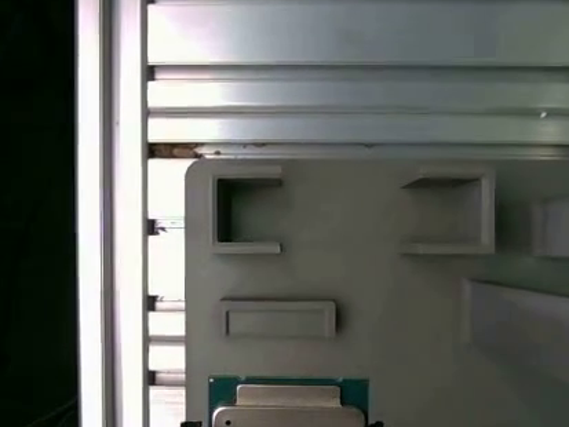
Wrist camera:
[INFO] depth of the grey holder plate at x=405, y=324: 27.8 cm
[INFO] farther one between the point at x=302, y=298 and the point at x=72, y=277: the point at x=72, y=277
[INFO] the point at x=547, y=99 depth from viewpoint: 29.4 cm
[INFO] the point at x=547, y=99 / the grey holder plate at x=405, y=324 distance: 13.7 cm
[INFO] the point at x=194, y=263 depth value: 27.8 cm
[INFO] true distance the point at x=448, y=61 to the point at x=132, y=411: 24.6 cm
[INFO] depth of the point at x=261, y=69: 29.0 cm
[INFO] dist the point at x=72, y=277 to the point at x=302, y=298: 92.7 cm
